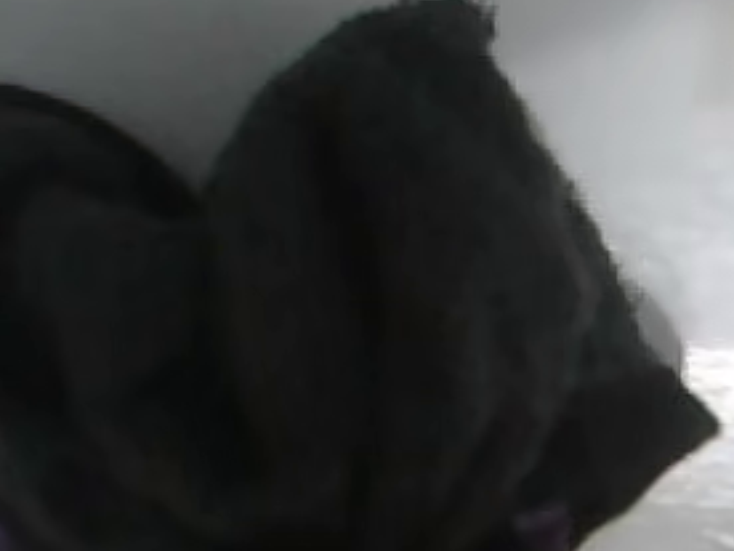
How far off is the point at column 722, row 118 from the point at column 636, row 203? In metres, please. Roughly 0.013 m
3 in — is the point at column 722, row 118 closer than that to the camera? No
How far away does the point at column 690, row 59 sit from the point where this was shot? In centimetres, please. Roughly 14.2 cm
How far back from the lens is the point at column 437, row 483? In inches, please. Roughly 4.1 in
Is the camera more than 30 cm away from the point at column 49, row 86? No
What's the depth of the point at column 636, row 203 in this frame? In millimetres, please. Roughly 148 mm
